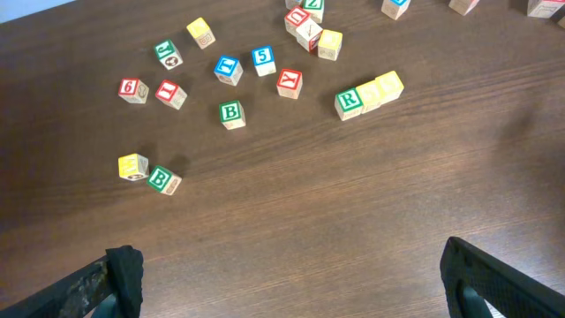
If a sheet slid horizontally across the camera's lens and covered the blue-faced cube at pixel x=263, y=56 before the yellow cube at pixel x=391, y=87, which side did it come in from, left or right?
left
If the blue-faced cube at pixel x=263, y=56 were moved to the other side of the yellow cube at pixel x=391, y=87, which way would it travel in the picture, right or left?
right
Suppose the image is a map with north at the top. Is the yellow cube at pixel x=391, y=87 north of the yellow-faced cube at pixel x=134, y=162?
yes
